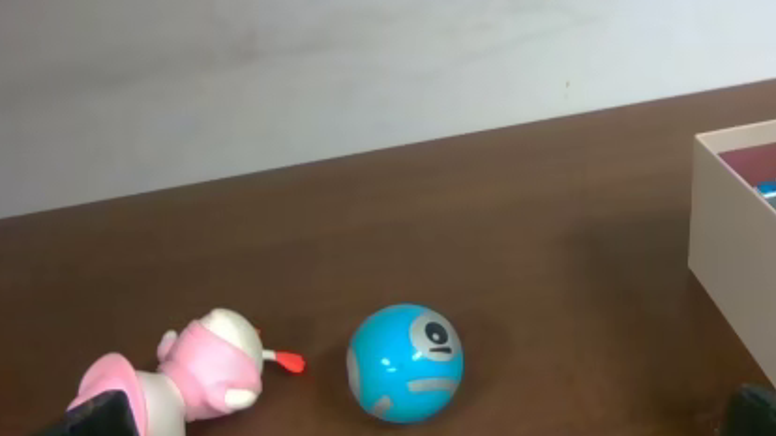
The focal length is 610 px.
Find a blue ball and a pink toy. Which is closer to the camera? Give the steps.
Blue ball: at (403, 352), depth: about 28.8 cm
Pink toy: at (203, 384), depth: about 32.0 cm
Depths: 28.8 < 32.0
Closer to the camera: blue ball
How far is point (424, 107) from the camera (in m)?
0.616
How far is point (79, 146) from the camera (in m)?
0.617
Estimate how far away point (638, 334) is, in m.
0.344
